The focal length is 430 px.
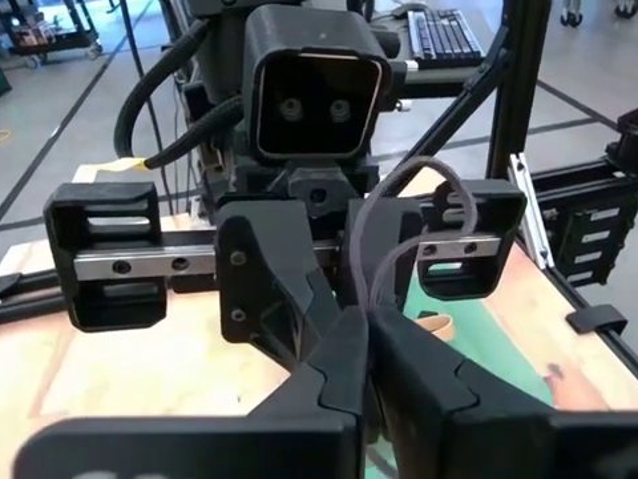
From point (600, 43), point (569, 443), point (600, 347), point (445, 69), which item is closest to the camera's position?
point (569, 443)

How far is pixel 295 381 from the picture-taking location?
0.07m

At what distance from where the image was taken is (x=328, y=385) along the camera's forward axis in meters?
0.07

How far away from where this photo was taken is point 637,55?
10.845ft

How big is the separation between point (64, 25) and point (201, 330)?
18.147 ft

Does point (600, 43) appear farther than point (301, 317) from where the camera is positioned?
Yes

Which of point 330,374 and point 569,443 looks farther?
point 330,374

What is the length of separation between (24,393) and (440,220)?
50.3 cm

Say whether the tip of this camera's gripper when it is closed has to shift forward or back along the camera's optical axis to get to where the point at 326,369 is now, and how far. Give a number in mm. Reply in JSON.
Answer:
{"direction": "back", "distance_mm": 38}

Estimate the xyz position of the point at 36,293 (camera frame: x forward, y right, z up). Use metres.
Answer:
(0.582, -0.381, -0.073)

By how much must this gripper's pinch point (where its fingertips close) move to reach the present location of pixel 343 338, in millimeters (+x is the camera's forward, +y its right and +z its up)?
(-24, -7, 1)

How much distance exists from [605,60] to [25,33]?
222.21 inches

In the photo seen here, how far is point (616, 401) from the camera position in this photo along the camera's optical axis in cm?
39.0

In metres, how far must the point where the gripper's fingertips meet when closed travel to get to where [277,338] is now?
0.05

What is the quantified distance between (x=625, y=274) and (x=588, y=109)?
1.59 metres

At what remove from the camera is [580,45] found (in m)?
3.61

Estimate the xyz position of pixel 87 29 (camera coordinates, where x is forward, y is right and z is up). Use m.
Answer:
(4.765, -2.554, 2.306)

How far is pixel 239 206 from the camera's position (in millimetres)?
142

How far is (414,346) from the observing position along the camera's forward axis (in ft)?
0.26

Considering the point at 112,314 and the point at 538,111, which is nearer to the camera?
the point at 112,314

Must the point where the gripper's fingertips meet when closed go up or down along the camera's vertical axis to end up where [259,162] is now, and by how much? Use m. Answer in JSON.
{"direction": "up", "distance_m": 0.051}

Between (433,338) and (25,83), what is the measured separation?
5.66 metres

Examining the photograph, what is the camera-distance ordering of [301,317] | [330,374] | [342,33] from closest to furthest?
[330,374], [301,317], [342,33]

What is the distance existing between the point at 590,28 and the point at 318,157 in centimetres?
491.9

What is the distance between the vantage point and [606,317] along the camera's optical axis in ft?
1.49

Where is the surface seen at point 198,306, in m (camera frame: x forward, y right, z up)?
(0.546, -0.152, -0.085)

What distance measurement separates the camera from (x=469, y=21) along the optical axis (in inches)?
42.21
